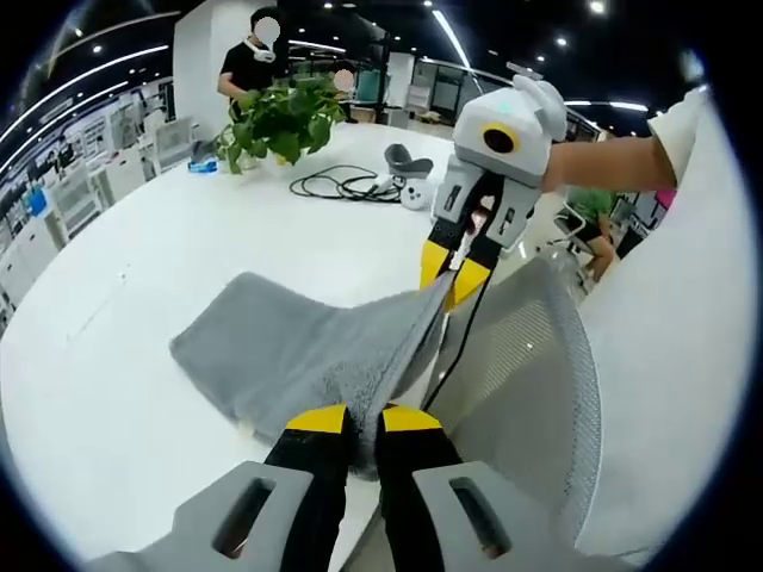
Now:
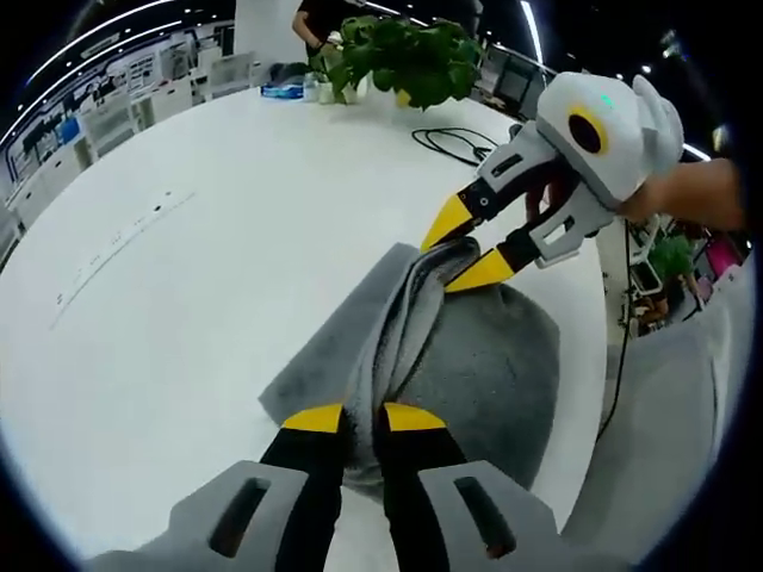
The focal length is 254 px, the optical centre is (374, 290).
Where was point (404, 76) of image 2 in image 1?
[276, 141]
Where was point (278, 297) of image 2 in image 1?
[183, 315]
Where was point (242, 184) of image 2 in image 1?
[170, 254]
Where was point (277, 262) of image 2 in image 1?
[184, 298]
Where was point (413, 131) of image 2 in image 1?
[291, 183]
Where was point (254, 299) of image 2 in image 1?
[173, 318]
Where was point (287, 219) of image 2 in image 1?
[192, 273]
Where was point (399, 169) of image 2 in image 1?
[267, 222]
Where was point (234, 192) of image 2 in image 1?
[165, 260]
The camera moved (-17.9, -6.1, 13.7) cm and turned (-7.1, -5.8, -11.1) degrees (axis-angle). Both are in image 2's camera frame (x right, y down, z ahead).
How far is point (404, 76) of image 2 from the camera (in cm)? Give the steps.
In image 1: (276, 141)
Lens distortion: too large to triangulate
Depth by eye ≈ 36.6 cm
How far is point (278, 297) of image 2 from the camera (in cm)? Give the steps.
In image 1: (183, 315)
Lens distortion: too large to triangulate
Depth by eye ≈ 19.5 cm
